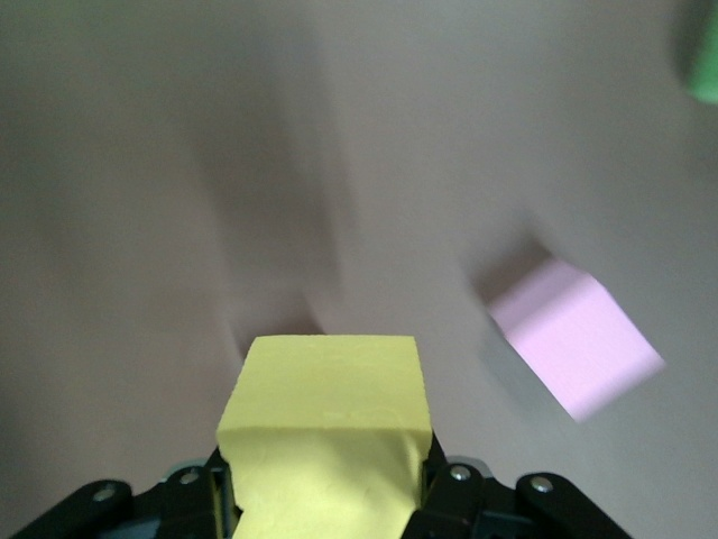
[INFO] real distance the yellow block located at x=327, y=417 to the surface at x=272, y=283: 0.208 meters
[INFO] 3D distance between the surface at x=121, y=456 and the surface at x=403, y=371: 0.315 meters
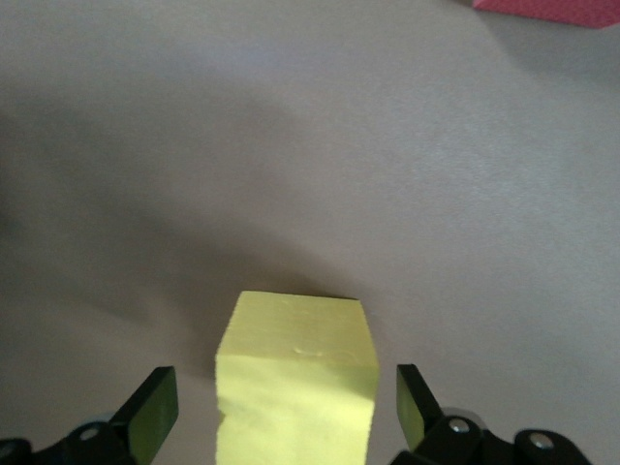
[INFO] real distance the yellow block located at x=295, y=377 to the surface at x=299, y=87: 0.123 meters
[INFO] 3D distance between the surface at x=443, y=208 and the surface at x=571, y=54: 0.088 meters
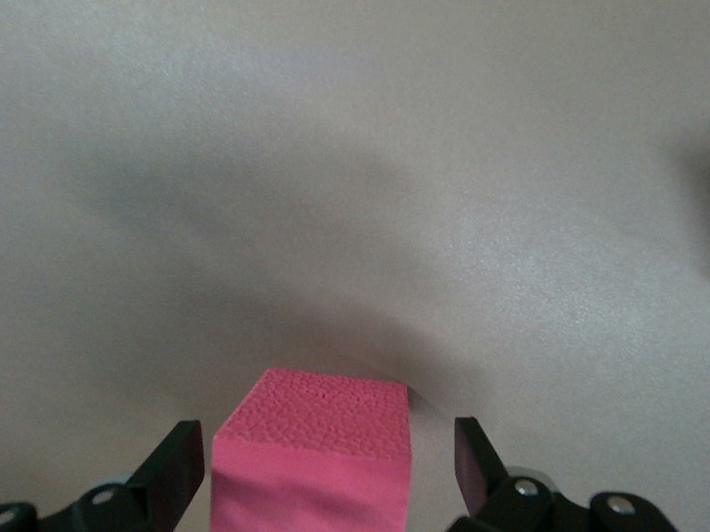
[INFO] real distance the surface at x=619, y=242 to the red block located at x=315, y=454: 0.139 meters
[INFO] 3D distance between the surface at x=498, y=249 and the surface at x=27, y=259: 0.199 meters
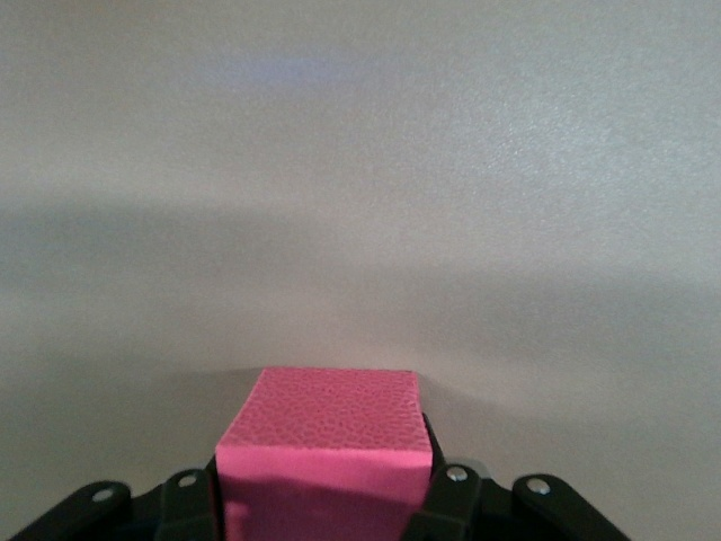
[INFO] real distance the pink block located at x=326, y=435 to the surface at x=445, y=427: 0.075 meters
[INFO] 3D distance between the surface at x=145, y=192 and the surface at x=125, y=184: 0.008 meters
